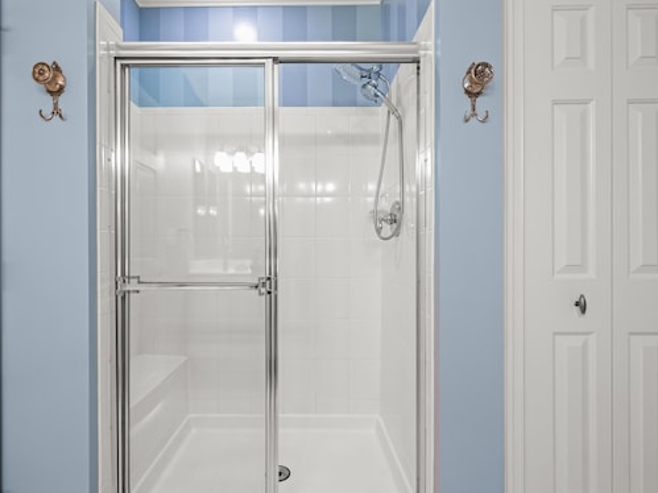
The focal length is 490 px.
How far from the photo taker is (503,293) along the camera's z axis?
5.71 ft

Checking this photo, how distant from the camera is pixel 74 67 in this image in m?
1.69

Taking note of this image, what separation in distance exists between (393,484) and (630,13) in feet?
6.67

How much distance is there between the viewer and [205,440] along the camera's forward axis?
1.96m

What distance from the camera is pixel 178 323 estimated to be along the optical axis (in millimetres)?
1951

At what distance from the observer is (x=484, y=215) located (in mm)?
1737

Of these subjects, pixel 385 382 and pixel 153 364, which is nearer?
pixel 153 364

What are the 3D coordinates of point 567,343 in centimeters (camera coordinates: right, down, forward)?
(83, 34, 175)

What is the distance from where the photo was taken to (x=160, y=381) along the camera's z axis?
197 centimetres

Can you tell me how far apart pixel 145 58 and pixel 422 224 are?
124cm

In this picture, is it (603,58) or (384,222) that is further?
(384,222)

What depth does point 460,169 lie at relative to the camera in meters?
1.73

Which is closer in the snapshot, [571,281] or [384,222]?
[571,281]

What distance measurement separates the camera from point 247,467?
1927 mm

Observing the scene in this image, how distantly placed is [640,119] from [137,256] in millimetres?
1886

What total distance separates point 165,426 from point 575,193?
1785 millimetres

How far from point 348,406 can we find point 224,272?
1.44 metres

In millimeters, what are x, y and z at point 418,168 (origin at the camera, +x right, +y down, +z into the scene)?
(349, -307, 1959)

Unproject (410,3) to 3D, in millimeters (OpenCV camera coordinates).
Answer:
(360, -1078, 2223)

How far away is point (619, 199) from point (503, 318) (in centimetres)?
57

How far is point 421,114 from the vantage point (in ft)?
6.29
